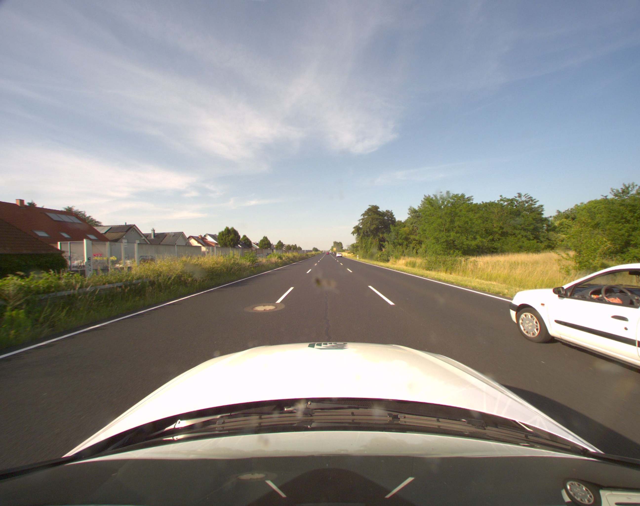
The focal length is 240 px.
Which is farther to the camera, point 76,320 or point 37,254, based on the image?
point 37,254

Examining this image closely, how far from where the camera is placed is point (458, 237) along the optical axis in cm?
2979

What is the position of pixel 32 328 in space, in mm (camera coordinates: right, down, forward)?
(-5662, 1478, 4647)

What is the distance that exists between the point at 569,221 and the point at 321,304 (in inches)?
2593

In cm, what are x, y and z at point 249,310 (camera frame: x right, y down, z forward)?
(-202, 158, 647)

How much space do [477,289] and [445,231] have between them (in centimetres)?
2649

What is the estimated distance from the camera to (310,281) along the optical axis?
12896mm

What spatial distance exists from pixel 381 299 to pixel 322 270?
13.2 metres

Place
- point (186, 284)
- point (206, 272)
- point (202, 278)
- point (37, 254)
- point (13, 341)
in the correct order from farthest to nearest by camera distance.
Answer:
point (37, 254)
point (206, 272)
point (202, 278)
point (186, 284)
point (13, 341)

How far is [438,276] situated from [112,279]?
1501 cm

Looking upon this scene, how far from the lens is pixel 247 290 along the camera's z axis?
10.2 metres

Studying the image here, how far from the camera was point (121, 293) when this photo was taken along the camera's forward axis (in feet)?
24.6

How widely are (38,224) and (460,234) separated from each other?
174ft

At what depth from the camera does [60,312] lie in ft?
18.4

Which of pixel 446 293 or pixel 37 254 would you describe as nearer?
pixel 446 293

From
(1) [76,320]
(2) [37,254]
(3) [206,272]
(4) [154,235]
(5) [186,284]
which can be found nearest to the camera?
(1) [76,320]

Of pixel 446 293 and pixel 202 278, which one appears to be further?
pixel 202 278

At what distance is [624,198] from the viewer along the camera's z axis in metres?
19.2

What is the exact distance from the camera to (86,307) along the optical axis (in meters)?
6.13

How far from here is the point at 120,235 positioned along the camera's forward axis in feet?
137

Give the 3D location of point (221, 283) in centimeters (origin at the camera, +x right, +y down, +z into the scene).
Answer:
(-536, 164, 1241)

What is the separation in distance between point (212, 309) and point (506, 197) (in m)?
59.4

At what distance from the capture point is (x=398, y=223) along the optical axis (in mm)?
53427
